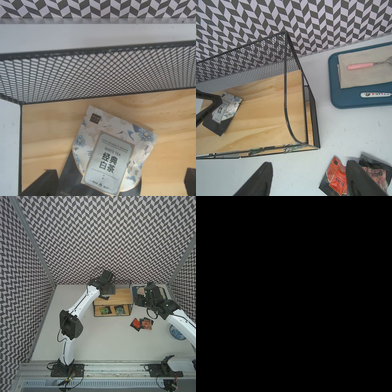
Question: My fingers vs the black sachet at (74, 184): how far apart, left to right (mm)? A rough figure will do.
Answer: Approximately 37 millimetres left.

Question: Tell me how much farther the gripper must advance to line up with the black sachet at (74, 184). Use mm. A rough figure will do.
Answer: The black sachet at (74, 184) is 21 millimetres ahead.

Question: Looking through the wrist camera, do I go up or down to face the black sachet at (74, 184) head-on?
Answer: That's a move down.

